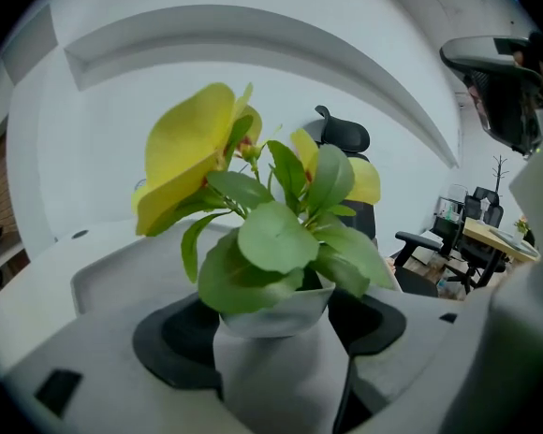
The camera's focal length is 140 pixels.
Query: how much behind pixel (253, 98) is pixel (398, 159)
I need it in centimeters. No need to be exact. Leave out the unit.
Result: 38
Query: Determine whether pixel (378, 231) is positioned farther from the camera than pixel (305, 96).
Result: Yes
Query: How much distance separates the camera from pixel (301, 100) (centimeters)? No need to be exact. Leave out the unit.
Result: 50
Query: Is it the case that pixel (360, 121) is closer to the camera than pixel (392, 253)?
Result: Yes
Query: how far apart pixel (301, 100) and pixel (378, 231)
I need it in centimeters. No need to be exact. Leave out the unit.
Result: 110
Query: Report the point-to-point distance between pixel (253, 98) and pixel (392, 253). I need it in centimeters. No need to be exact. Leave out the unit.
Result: 189
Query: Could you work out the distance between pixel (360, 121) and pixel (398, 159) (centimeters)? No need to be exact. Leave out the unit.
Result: 54
